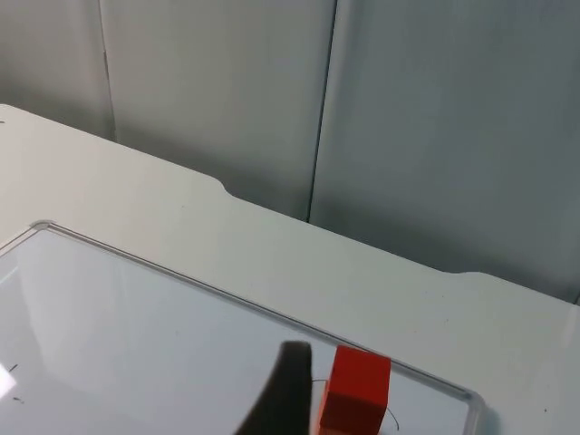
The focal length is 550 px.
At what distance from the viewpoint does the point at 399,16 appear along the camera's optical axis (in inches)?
25.45

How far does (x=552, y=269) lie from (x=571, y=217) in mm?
85

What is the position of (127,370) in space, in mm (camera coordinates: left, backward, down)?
(163, -561, 138)

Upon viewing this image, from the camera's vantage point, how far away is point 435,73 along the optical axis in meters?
0.662

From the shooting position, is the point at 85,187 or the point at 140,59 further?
the point at 140,59

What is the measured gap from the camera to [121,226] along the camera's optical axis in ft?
2.474

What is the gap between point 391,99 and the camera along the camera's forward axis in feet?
2.318

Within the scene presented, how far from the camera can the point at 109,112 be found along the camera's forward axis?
0.978m

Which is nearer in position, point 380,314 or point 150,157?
point 380,314

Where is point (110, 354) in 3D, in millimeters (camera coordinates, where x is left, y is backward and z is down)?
(185, -574, 125)

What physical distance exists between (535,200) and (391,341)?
10.12 inches

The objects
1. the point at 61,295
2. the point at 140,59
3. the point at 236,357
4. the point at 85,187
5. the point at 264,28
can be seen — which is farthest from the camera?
the point at 140,59

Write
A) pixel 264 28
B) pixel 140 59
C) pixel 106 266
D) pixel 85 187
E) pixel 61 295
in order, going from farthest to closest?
pixel 140 59 → pixel 85 187 → pixel 264 28 → pixel 106 266 → pixel 61 295

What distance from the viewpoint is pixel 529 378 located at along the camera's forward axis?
0.609 meters

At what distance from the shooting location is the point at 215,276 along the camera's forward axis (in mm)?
689

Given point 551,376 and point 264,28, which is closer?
point 551,376

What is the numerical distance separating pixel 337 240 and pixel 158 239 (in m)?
0.245

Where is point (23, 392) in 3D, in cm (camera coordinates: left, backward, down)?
(25.2, -52.9, 15.1)

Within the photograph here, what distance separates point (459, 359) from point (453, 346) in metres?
0.019

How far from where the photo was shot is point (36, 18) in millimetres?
930

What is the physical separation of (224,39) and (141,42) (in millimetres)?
157

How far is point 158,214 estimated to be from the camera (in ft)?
2.569

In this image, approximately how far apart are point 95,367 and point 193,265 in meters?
0.187
